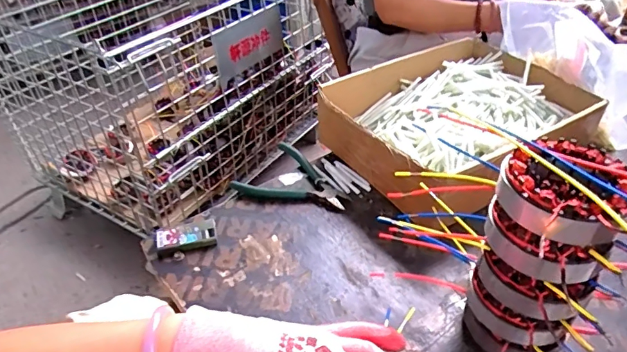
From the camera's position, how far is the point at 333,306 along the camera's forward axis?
1.511ft

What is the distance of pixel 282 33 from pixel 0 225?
40.37 inches

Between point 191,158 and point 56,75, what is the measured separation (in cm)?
46.6

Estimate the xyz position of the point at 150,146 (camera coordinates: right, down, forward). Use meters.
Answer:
(-0.506, -0.091, 1.415)

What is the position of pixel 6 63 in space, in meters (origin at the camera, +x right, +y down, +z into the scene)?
(-0.798, -0.292, 1.185)

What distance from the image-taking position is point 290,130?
142.8cm

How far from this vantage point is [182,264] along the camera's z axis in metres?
0.504

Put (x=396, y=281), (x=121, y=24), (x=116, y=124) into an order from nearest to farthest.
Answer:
(x=396, y=281) → (x=116, y=124) → (x=121, y=24)

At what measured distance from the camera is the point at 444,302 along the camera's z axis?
1.506ft

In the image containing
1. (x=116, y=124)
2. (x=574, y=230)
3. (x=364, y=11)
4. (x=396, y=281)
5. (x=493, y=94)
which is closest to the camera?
(x=574, y=230)

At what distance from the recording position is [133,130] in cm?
143.3

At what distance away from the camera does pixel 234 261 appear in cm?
50.1

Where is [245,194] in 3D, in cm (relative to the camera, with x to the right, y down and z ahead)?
(-8.6, 2.4, 57.9)

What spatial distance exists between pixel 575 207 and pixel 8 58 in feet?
4.400

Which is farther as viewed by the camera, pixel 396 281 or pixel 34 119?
pixel 34 119

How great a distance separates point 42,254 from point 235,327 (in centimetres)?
119.4

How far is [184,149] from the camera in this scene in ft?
3.547

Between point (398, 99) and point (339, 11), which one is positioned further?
point (339, 11)

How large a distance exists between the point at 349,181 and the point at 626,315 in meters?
0.328

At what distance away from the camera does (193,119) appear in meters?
1.237

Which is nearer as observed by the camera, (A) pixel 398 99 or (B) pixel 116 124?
(A) pixel 398 99

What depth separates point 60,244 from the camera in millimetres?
1321

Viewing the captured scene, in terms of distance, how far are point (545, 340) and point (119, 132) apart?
1323 millimetres
